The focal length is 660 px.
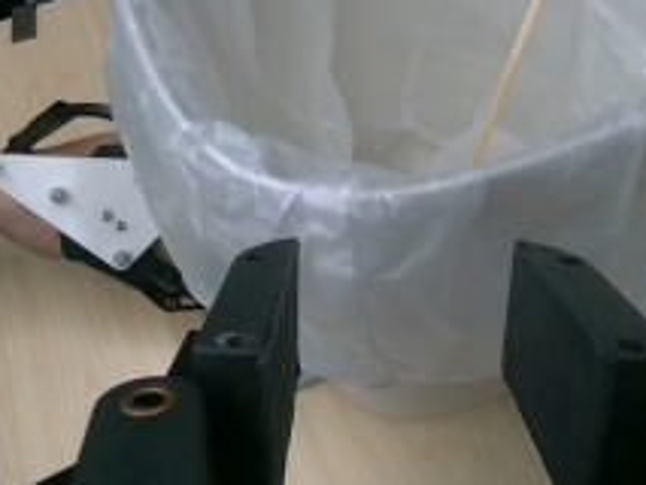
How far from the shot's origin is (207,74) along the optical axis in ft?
0.754

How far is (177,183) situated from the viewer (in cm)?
17.8

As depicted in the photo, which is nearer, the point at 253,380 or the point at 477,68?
the point at 253,380

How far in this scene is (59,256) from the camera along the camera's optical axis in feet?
1.209

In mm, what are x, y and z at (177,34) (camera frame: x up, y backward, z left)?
(64, -203, 45)

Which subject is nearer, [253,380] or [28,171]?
[253,380]

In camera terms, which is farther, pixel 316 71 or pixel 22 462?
pixel 22 462

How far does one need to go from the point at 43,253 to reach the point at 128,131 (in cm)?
18.3

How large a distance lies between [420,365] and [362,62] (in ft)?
0.601

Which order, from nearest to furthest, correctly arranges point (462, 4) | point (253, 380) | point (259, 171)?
point (253, 380) < point (259, 171) < point (462, 4)

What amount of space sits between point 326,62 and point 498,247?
17.2 cm

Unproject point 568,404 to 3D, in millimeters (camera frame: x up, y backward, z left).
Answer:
(-20, -80, -30)

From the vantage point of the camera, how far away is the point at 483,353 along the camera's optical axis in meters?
0.198

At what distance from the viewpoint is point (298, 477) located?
0.356 meters

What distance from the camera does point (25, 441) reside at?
0.388 metres

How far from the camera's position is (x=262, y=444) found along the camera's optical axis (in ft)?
0.244

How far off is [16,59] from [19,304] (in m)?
0.234

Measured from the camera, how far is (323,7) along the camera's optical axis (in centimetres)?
29.2

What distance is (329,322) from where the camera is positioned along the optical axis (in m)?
0.179

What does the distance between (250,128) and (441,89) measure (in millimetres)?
142

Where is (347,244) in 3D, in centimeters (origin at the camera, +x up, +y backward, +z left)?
(0.0, -15.3, -0.6)

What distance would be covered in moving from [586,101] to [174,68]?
0.676 feet

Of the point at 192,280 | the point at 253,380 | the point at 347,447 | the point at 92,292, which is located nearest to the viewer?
the point at 253,380
